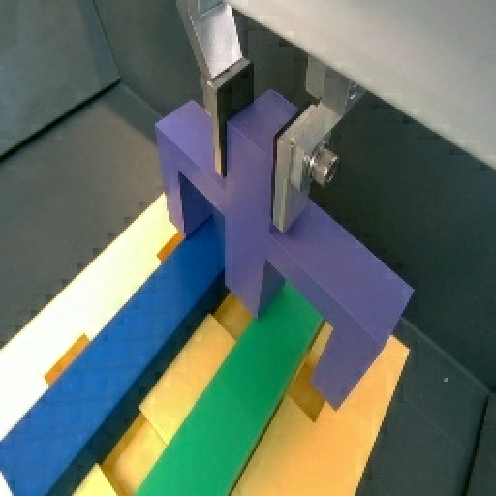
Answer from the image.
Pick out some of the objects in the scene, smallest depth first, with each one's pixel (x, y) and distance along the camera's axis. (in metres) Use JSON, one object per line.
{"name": "green block", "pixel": [208, 456], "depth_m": 0.165}
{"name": "blue block", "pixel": [78, 421], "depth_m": 0.171}
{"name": "yellow wooden board", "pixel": [297, 456], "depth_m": 0.192}
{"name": "yellow wooden board", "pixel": [192, 369], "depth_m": 0.214}
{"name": "yellow wooden board", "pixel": [105, 285], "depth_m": 0.242}

